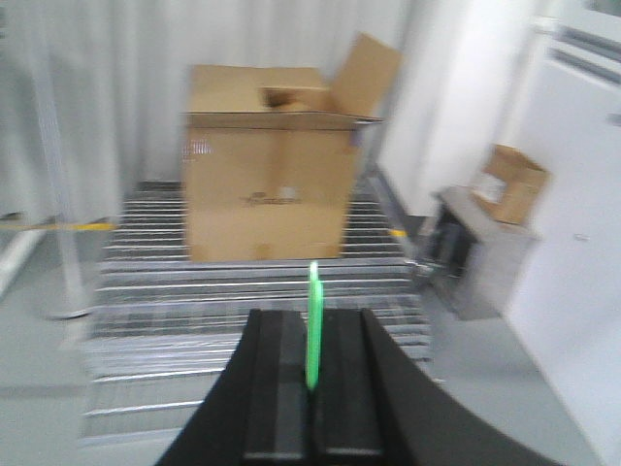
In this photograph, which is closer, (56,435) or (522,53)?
(56,435)

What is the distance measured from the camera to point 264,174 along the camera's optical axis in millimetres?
1370

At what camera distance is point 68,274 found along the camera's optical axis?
157.1 centimetres

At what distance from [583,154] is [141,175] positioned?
1623 millimetres

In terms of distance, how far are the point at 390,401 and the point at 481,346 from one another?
169.0cm

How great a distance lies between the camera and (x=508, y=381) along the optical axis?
4.913 feet

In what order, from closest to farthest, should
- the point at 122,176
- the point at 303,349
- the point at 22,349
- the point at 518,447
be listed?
the point at 518,447 < the point at 303,349 < the point at 22,349 < the point at 122,176

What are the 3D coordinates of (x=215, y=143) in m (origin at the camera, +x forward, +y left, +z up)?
(1.293, 0.257, 0.199)

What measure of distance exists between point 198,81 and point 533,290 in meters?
1.325

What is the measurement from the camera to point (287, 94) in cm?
169.8

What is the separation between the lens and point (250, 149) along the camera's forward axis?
4.334 ft

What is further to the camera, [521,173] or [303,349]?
[521,173]

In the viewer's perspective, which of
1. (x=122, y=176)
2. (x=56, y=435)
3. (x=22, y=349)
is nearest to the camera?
(x=56, y=435)

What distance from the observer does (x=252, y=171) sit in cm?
135.7

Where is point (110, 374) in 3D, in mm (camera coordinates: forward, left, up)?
(1321, 551, -433)

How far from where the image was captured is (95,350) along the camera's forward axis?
1.290 meters

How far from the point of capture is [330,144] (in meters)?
1.361

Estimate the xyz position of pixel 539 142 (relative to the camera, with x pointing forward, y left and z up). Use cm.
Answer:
(159.4, -75.7, 24.6)

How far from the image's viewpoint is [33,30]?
1.158m

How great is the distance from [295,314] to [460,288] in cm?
168.1

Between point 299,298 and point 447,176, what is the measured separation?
0.911m

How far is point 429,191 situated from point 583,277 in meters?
0.779

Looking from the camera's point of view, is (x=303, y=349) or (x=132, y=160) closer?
(x=303, y=349)
